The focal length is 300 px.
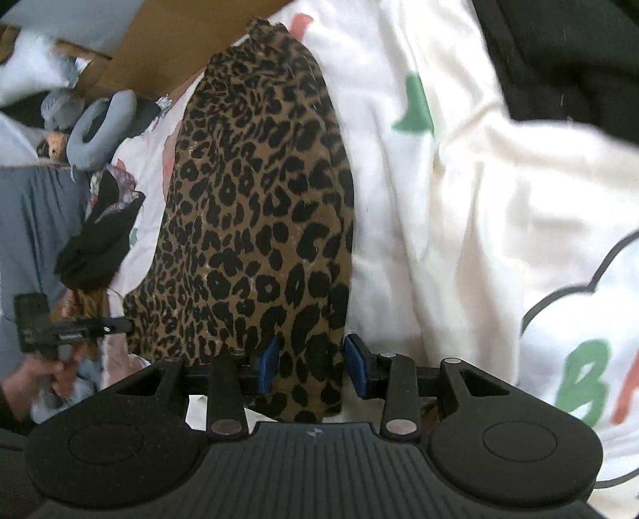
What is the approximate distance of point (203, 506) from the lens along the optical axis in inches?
1.29

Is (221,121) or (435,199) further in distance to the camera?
(221,121)

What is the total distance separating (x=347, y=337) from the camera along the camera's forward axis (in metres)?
0.127

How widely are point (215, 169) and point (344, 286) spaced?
176mm

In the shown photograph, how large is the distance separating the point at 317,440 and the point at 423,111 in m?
0.141

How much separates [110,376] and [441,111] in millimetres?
703

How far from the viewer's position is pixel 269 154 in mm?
197

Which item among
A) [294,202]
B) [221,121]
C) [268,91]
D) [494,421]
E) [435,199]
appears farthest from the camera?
[221,121]

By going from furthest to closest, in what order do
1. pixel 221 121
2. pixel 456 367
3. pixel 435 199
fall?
pixel 221 121 → pixel 435 199 → pixel 456 367

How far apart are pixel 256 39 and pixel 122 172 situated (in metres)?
0.503

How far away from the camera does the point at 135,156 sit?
543 millimetres

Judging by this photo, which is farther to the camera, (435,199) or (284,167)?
(284,167)

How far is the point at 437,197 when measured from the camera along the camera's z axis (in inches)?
4.89

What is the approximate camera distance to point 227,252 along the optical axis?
0.717ft

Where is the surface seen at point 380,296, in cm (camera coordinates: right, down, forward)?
(3.1, 1.1, 14.2)

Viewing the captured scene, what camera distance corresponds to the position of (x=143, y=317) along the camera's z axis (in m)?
0.333

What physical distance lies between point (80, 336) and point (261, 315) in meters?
0.252

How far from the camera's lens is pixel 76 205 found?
0.628 m

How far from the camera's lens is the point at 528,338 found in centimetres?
9.0

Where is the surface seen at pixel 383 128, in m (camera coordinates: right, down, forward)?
(0.039, -0.084, 0.155)

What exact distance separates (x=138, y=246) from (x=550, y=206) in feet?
1.772

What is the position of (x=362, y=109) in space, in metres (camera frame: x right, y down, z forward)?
(0.030, -0.108, 0.173)

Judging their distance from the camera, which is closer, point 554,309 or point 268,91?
point 554,309
